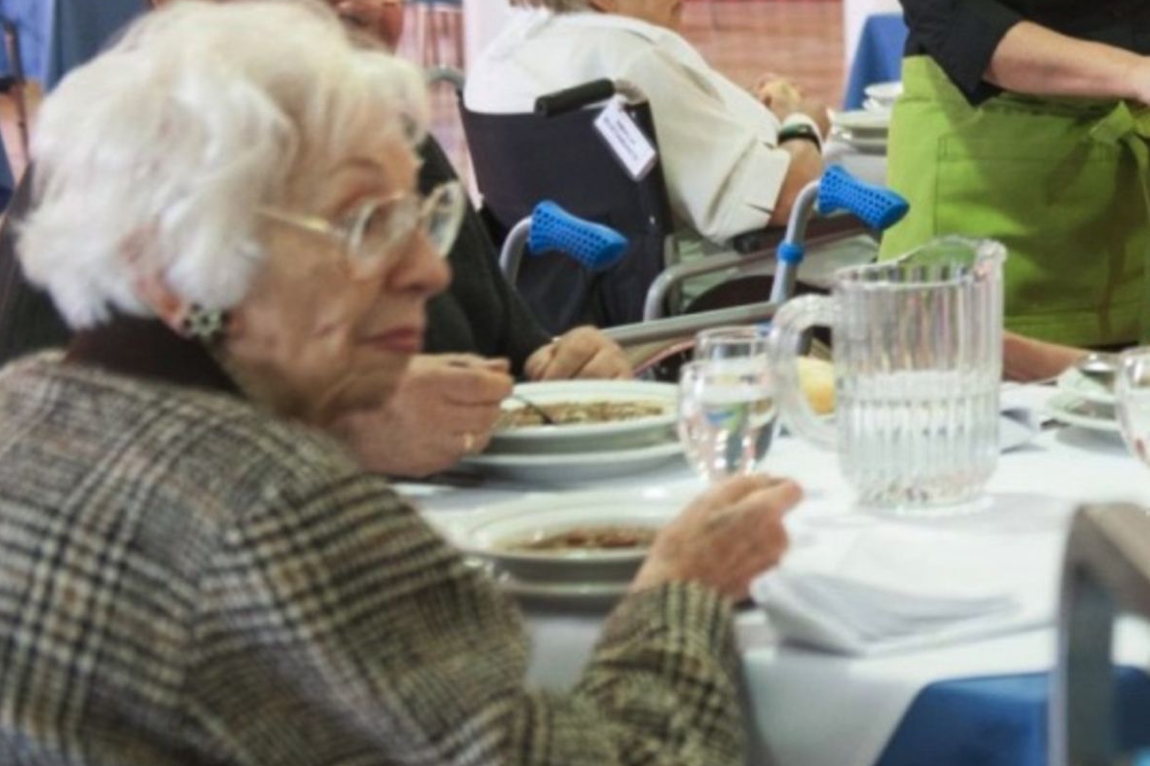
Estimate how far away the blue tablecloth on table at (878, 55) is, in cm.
698.8
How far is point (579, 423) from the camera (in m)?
2.389
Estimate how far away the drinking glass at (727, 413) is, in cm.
212.1
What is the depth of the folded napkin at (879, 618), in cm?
177.7
